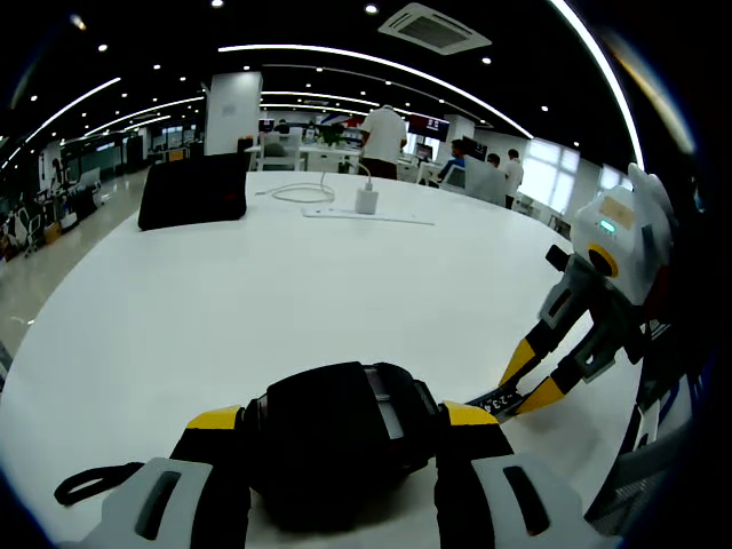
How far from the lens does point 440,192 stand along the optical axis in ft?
3.38

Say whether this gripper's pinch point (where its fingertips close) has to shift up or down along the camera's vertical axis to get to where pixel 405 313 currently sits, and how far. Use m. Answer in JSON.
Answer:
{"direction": "up", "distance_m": 0.033}

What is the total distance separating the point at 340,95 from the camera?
16.039 feet

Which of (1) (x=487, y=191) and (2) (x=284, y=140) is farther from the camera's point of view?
(2) (x=284, y=140)

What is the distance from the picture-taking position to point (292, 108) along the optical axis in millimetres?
4985

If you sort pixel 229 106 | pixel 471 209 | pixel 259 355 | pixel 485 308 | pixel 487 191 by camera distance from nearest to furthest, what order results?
pixel 259 355 → pixel 485 308 → pixel 471 209 → pixel 487 191 → pixel 229 106

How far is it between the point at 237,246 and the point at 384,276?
0.21 metres

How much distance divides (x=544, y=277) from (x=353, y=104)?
6.80 m

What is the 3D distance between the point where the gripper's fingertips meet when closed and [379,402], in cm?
4.8

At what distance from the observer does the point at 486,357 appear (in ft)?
0.68

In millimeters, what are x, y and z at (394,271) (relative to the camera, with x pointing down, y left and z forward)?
(-24, -55, 317)

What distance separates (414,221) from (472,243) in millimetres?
141

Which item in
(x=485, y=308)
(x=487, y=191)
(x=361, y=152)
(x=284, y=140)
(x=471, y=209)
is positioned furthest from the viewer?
(x=361, y=152)

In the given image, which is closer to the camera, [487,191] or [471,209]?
[471,209]

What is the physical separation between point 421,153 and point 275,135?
2166 millimetres

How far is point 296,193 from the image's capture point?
59.4 centimetres

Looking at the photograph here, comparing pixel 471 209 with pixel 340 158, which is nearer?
pixel 471 209

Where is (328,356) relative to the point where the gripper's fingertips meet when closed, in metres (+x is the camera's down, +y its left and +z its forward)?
(-0.005, 0.022, 0.074)

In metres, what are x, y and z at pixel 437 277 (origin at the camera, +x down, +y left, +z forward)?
(-0.017, -0.119, 0.324)

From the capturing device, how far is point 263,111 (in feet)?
15.89

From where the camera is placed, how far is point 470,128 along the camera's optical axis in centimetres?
527.7

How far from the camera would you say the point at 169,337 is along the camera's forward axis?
0.552 ft

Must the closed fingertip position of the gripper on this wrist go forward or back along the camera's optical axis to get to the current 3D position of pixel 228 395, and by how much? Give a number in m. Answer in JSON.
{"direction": "forward", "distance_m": 0.027}

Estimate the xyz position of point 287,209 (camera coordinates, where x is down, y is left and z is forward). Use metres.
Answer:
(-0.164, 0.132, 0.471)

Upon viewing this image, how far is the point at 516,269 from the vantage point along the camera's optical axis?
1.362 feet

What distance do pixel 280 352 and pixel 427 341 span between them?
131 mm

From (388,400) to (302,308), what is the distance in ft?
0.55
